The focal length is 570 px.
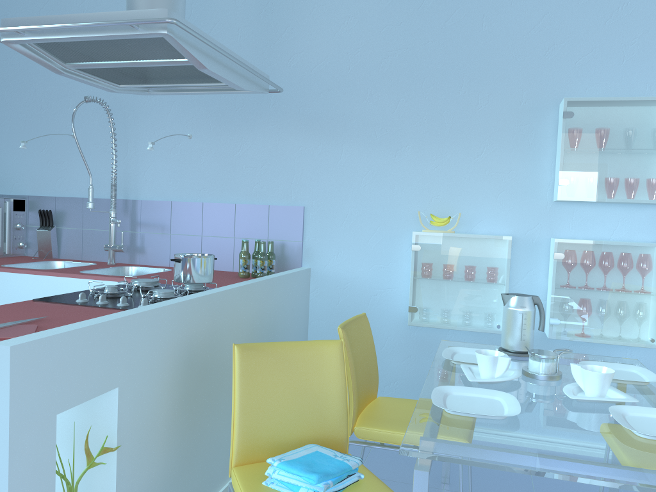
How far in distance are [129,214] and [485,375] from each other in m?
2.30

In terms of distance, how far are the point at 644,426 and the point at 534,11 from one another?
2.00m

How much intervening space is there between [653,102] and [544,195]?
583 millimetres

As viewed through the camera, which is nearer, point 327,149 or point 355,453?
point 355,453

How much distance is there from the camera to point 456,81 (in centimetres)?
276

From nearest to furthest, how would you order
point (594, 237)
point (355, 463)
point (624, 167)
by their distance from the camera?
1. point (355, 463)
2. point (624, 167)
3. point (594, 237)

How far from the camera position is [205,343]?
6.22ft

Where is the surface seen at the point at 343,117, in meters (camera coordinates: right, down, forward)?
(0.08, -0.66, 2.92)

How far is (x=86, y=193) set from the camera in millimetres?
3359

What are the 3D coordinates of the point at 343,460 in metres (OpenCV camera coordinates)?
(0.04, 0.56, 1.49)

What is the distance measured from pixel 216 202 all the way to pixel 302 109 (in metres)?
0.70

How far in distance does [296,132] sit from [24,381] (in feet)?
6.86

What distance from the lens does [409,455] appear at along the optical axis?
121cm

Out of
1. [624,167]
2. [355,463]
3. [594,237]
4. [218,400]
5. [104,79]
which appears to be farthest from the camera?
[594,237]

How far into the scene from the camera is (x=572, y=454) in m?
1.22

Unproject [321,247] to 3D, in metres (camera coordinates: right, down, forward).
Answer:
(-0.03, 0.01, 2.98)

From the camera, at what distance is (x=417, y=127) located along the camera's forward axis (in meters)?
2.83

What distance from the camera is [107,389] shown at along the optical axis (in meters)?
1.41

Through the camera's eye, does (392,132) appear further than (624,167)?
Yes

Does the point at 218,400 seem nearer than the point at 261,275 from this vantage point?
Yes

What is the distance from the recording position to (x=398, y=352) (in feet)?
9.50

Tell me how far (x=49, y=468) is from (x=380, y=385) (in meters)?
1.92

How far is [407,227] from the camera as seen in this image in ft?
9.38
